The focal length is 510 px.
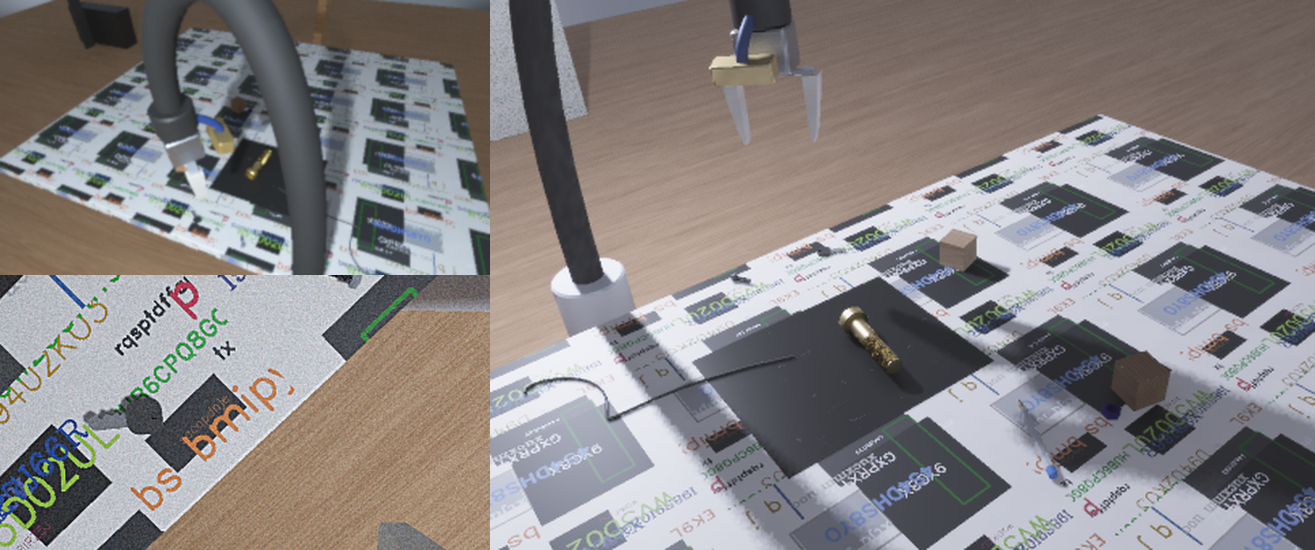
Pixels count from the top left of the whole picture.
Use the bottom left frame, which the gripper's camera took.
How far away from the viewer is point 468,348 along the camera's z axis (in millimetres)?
1005

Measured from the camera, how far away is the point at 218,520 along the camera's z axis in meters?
1.071

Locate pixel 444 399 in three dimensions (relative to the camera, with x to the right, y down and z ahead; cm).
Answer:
(38.9, -2.7, 102.4)

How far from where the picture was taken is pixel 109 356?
0.257m

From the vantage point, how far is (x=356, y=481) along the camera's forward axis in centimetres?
105.7

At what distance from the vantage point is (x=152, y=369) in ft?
0.849

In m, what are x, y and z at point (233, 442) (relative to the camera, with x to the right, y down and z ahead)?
(-0.006, 0.015, 0.267)

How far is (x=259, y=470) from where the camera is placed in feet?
3.445

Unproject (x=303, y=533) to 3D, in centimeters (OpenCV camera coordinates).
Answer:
(11.8, 24.8, 107.8)

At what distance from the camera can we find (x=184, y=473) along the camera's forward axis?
27.0 cm

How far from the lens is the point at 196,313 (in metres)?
0.253

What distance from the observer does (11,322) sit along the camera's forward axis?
0.831 feet
